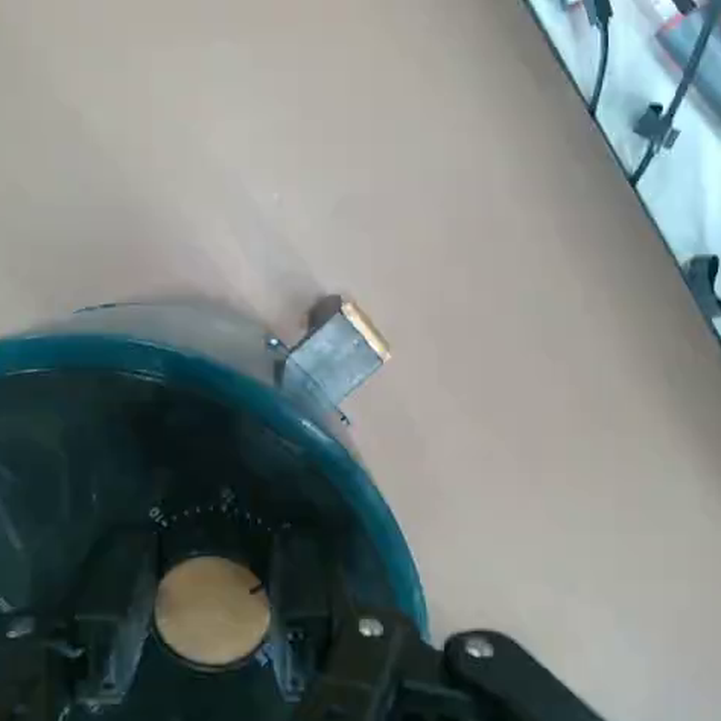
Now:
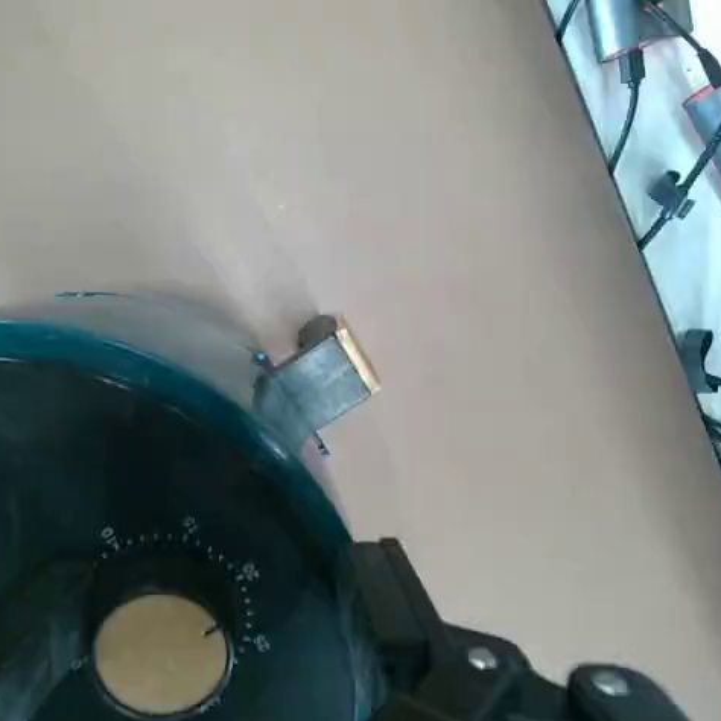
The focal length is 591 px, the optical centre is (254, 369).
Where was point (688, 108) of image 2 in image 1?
[661, 39]
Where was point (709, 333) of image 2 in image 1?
[714, 258]
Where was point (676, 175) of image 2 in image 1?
[658, 107]
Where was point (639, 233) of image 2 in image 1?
[630, 170]
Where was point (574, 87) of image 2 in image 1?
[544, 36]
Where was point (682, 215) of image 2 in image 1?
[669, 145]
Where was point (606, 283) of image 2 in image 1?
[602, 224]
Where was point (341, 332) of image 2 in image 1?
[346, 307]
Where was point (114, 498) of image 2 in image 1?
[156, 480]
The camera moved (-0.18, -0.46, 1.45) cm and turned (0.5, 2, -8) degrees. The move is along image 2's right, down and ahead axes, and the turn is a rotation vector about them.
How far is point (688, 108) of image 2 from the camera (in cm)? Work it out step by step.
Match in image 1: (661, 39)
Lens distortion: small
With the camera's turn undone = (661, 39) rotated by (-0.5, -2, 8) degrees = (670, 110)
Disparity in x = 670 - 688 = -18 px
Pixels from centre = 670 - 254 = 416 px
Depth = (focal length × move right - pixels from centre × move ahead) / disparity = (591 × (-0.18) - 416 × 1.45) / (-18) = (-106.38 - 603.2) / (-18) = -709.58 / (-18) = 39.4 cm
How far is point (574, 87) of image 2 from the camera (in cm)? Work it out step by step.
Match in image 1: (544, 36)
Lens distortion: small
With the camera's turn undone = (544, 36) rotated by (-0.5, -2, 8) degrees = (560, 90)
Disparity in x = 560 - 574 = -14 px
Pixels from centre = 560 - 254 = 306 px
Depth = (focal length × move right - pixels from centre × move ahead) / disparity = (591 × (-0.18) - 306 × 1.45) / (-14) = (-106.38 - 443.7) / (-14) = -550.08 / (-14) = 39.3 cm
